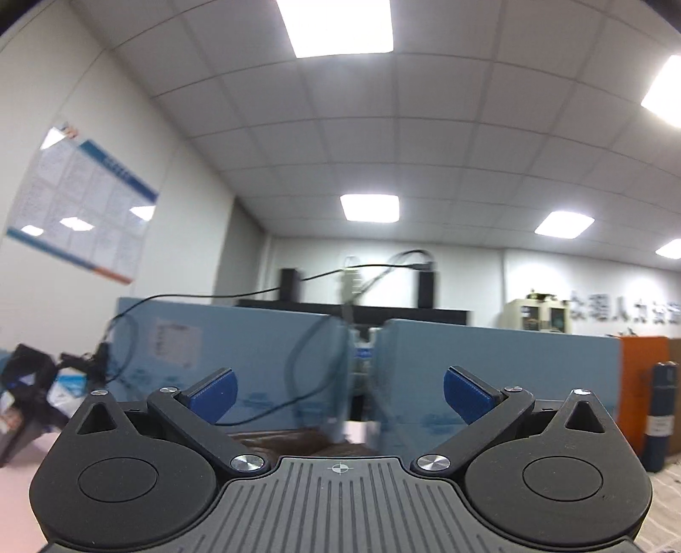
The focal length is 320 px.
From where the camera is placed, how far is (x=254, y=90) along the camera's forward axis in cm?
198.2

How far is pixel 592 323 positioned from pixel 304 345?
4.789 meters

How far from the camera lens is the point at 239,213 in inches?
151.68

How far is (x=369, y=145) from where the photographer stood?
2.531m

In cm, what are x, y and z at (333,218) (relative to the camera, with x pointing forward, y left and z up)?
(401.3, 11.0, 92.2)

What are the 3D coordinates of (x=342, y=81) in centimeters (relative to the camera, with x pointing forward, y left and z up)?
(184.9, -0.5, 142.9)

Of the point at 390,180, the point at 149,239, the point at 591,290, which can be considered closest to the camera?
the point at 149,239

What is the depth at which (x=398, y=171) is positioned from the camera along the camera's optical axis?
2844 mm

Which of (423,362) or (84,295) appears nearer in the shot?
(423,362)

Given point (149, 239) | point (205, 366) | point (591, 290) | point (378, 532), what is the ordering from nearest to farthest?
point (378, 532)
point (205, 366)
point (149, 239)
point (591, 290)

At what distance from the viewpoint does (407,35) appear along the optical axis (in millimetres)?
1380

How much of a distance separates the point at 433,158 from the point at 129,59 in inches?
106.30

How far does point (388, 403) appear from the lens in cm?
47.0

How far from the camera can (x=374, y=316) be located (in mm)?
539

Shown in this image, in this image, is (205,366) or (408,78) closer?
(205,366)

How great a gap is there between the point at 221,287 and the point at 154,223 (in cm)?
139.5

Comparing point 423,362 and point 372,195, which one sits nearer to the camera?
point 423,362

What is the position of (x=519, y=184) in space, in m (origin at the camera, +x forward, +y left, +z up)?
(2.662, -1.754, 1.036)

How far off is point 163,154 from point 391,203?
2445mm

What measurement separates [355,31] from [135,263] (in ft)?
7.780

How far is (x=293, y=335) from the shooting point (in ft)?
1.488

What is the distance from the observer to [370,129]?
232.8 cm

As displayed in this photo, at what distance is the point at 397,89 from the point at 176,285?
262.1 centimetres
